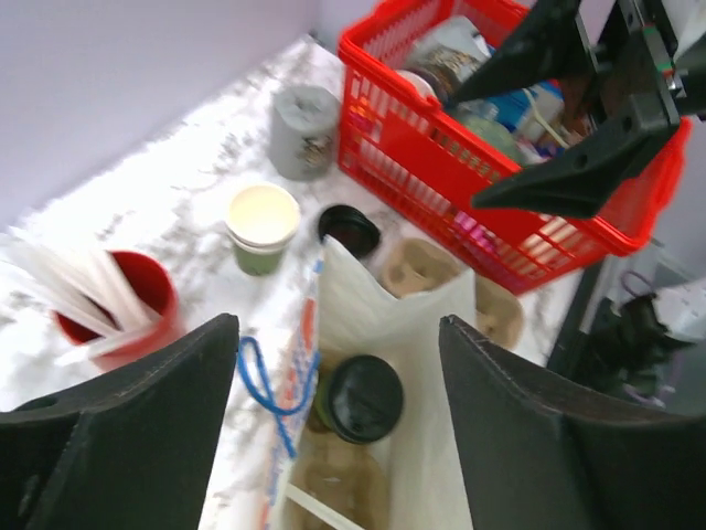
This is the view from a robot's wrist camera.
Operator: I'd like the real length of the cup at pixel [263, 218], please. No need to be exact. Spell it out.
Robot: One hundred seventeen millimetres.
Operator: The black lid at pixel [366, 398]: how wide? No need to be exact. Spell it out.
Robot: Eighty-four millimetres.
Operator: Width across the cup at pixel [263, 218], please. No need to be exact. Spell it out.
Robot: Eighty-one millimetres.
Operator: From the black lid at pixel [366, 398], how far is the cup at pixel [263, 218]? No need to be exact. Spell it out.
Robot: Two hundred forty-six millimetres.
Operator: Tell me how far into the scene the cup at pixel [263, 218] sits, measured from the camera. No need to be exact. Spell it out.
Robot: Five hundred twenty-seven millimetres.
